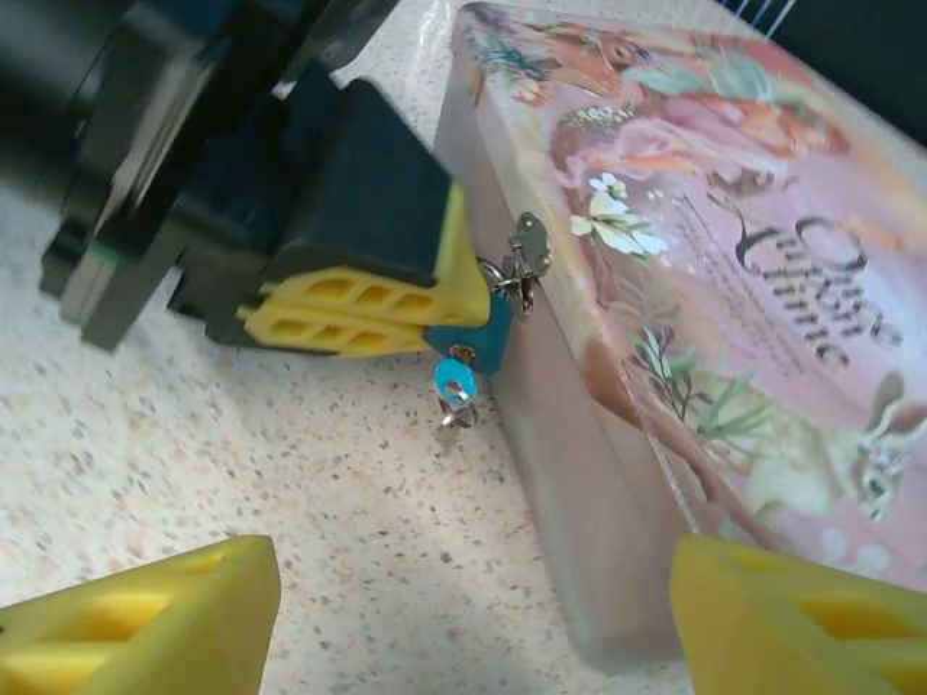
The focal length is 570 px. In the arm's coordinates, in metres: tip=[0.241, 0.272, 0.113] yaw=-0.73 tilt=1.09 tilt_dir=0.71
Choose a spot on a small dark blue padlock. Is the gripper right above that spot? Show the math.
Small dark blue padlock: at (478, 348)
Spot straight below the gripper: (396, 650)
Error right in the image: about 0.012 m
Error up in the image: about 0.071 m
Image right, in the arm's axes = (cos(yaw), sin(yaw)) = (cos(-0.73), sin(-0.73)) = (0.745, -0.667)
Image up, in the arm's axes = (-sin(yaw), cos(yaw)) = (0.667, 0.745)
Move = error right * image right + error up * image up = 0.012 * (0.745, -0.667) + 0.071 * (0.667, 0.745) = (0.056, 0.045) m
New position = tip + move = (0.241, 0.272) + (0.056, 0.045) = (0.297, 0.317) m
Length of the move = sqrt(0.056^2 + 0.045^2) = 0.072 m
Lined up (within 0.02 m)? 0.072 >= 0.02, so no
